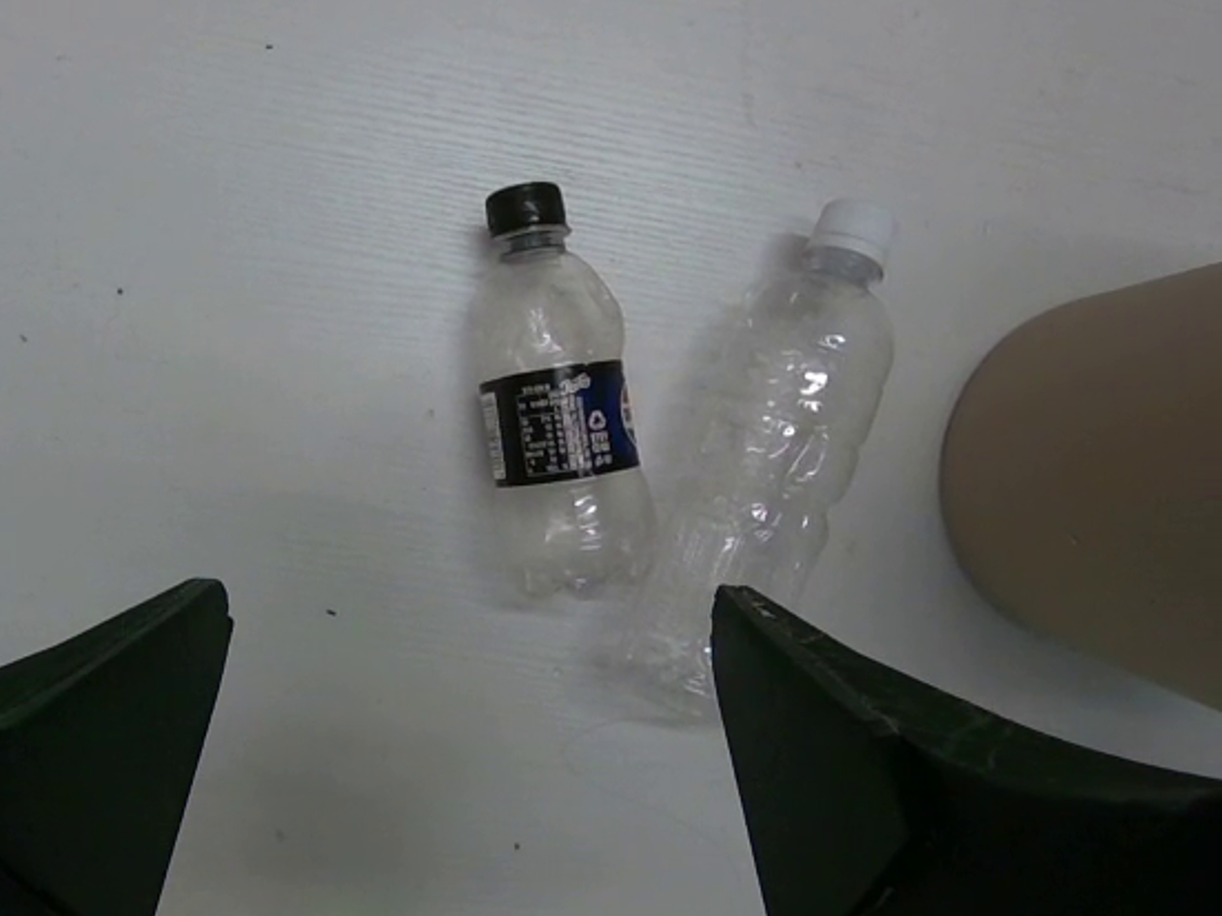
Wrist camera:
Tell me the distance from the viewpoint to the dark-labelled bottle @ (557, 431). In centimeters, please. Approximately 31 cm
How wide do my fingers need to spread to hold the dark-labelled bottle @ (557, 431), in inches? Approximately 2 in
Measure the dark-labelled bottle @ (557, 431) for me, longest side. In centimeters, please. Approximately 15 cm
